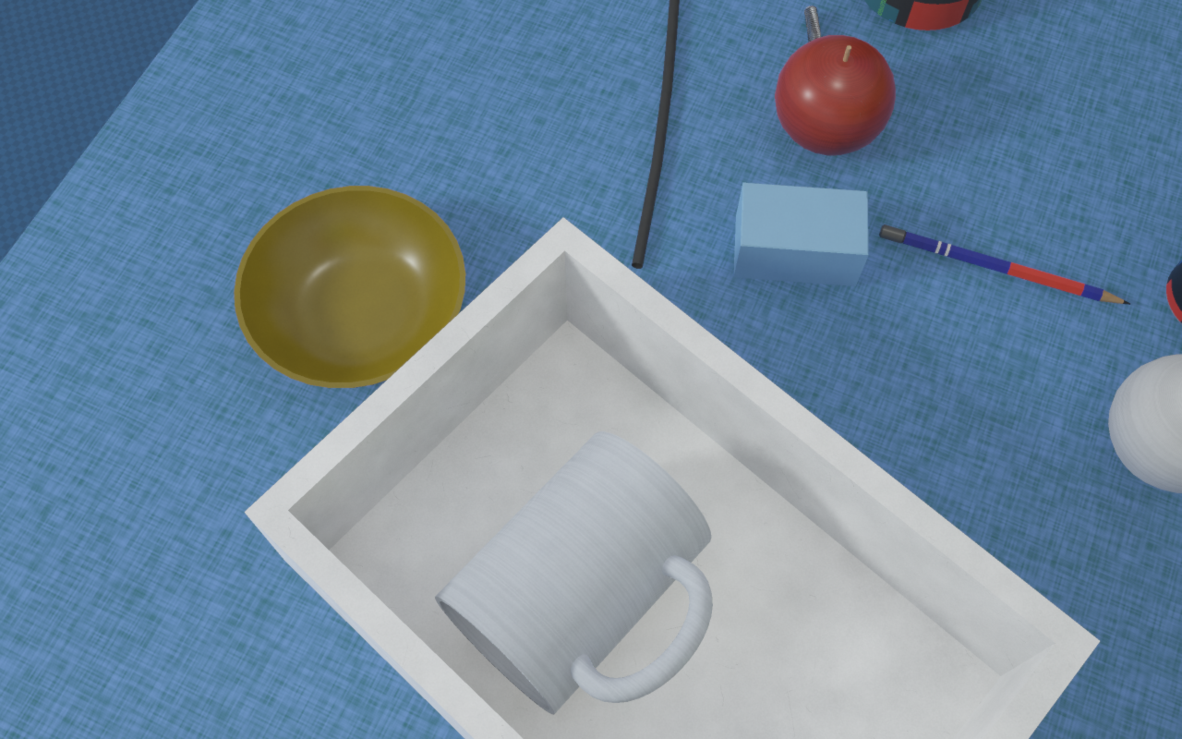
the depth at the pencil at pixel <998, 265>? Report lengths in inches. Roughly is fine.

25 in

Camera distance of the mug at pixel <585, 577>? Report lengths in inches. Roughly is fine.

20 in

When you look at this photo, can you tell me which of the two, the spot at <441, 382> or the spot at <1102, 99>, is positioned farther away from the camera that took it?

the spot at <1102, 99>

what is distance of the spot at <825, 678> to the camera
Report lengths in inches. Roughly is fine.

22 in

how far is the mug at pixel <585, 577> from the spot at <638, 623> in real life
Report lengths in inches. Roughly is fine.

3 in

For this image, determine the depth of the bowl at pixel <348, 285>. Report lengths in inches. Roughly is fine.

25 in

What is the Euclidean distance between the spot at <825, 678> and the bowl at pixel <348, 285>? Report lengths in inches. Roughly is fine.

12 in

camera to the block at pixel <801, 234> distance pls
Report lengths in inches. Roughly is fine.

24 in

